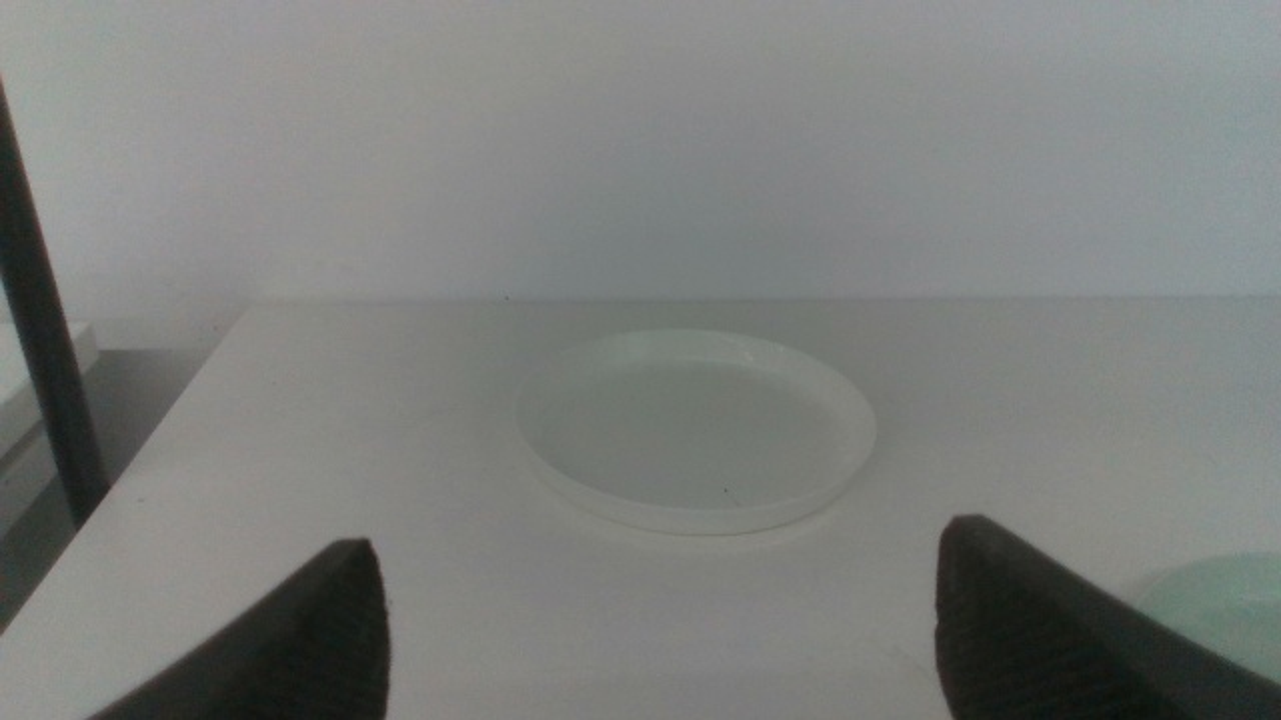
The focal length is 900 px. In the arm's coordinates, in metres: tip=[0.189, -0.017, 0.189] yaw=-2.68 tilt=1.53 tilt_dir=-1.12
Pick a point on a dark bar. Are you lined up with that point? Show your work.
Dark bar: pixel (25, 257)
Where the gripper would land if it went straight down: below the image
Gap right in the image ≈ -0.257 m
Gap up in the image ≈ 0.272 m
Image right, in the arm's axes = (cos(yaw), sin(yaw)) = (cos(-2.68), sin(-2.68)) = (-0.895, -0.445)
Image up, in the arm's axes = (-sin(yaw), cos(yaw)) = (0.445, -0.895)
Move = gap right * image right + gap up * image up = -0.257 * (-0.895, -0.445) + 0.272 * (0.445, -0.895) = (0.351, -0.129) m
New position = tip + move = (0.189, -0.017) + (0.351, -0.129) = (0.540, -0.146) m
Distance to move = sqrt(0.351^2 + (-0.129)^2) = 0.374 m
Lined up (within 0.02 m)? 0.374 >= 0.02, so no
